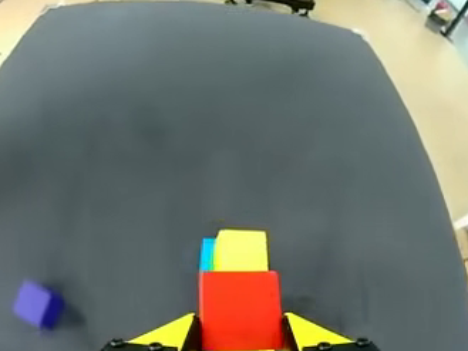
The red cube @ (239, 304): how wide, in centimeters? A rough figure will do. 3
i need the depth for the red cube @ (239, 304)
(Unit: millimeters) 112
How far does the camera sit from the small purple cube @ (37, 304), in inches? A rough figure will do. 7
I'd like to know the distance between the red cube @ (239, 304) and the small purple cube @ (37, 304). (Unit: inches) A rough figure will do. 7
